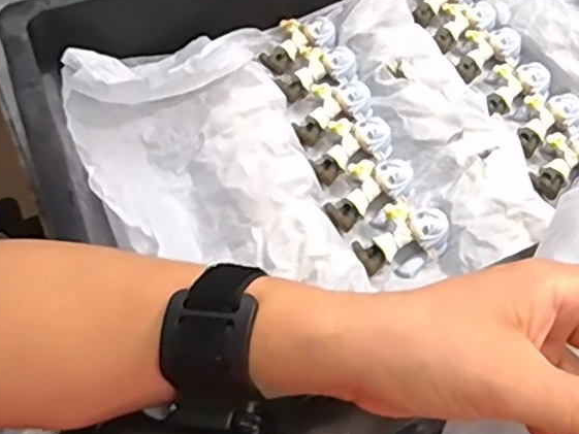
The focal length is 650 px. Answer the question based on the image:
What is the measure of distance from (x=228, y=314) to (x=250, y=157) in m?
0.197

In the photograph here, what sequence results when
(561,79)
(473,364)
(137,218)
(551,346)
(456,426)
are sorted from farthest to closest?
(561,79) → (137,218) → (456,426) → (551,346) → (473,364)

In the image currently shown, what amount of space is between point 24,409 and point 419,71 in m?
0.322

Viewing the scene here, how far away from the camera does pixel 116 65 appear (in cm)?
45.4

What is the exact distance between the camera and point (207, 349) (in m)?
0.247

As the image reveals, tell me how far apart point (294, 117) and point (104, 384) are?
259 mm

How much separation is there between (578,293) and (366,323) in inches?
3.04

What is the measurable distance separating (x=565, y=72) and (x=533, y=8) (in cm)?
6.2

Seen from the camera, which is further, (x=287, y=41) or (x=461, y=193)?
(x=287, y=41)

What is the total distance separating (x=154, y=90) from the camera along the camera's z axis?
0.423 m

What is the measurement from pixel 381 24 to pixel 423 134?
0.355 ft

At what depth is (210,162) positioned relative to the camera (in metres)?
0.436

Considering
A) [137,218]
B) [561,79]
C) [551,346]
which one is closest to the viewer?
[551,346]

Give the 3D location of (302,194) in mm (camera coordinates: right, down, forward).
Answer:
(10, -15, 421)

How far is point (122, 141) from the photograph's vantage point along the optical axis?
0.455m

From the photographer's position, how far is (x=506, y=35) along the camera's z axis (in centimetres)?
48.1

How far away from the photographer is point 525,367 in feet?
0.688

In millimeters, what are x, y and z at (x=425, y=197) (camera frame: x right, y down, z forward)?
(94, -14, 438)

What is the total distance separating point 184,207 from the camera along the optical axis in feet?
1.430

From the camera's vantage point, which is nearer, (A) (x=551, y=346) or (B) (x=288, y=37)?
(A) (x=551, y=346)

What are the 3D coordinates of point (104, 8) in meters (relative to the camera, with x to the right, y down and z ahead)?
(-0.120, -0.138, 0.438)

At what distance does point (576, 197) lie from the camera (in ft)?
1.011

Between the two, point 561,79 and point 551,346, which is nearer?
point 551,346
